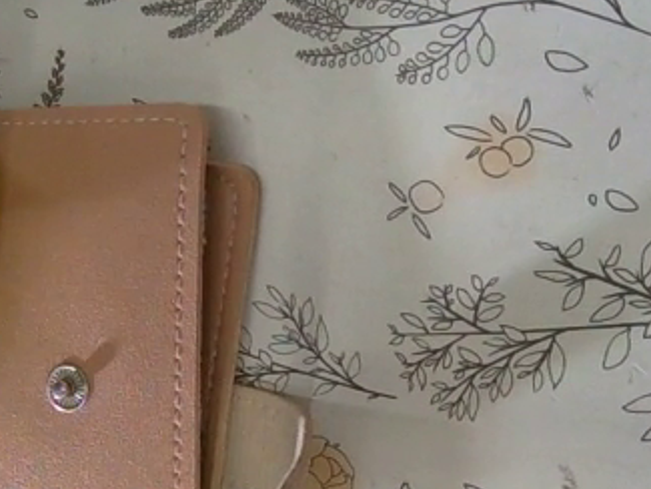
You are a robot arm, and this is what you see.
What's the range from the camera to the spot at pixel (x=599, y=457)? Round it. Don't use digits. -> Thirteen centimetres
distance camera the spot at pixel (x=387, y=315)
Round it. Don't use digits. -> Fourteen centimetres
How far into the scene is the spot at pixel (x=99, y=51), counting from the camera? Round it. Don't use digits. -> Fifteen centimetres
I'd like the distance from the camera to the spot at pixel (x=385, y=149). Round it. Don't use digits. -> Fourteen centimetres
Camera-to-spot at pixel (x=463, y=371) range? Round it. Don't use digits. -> Fourteen centimetres
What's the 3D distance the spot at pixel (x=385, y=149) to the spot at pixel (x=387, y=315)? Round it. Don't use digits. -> Three centimetres
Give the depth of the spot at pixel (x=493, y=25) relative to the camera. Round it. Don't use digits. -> Thirteen centimetres
